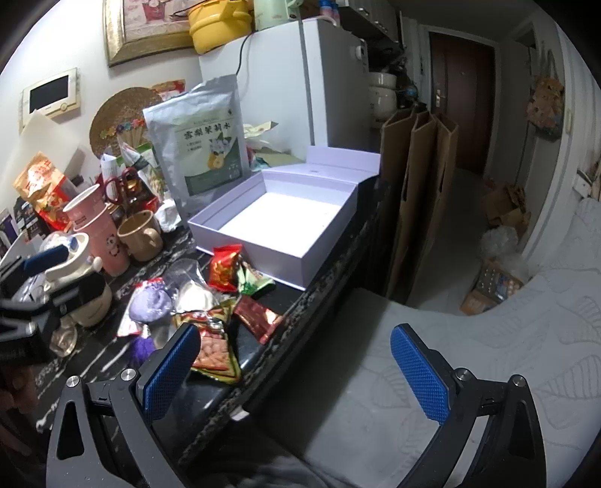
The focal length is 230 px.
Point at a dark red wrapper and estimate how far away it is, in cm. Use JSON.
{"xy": [257, 313], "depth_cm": 27.0}
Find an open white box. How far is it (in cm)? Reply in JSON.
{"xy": [278, 221], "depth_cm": 42.7}
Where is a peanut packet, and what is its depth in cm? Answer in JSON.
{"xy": [214, 347], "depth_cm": 21.6}
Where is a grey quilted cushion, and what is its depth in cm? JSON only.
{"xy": [469, 348], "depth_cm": 34.3}
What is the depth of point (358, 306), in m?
0.589
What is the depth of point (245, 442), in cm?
33.3
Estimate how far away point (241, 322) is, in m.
0.275
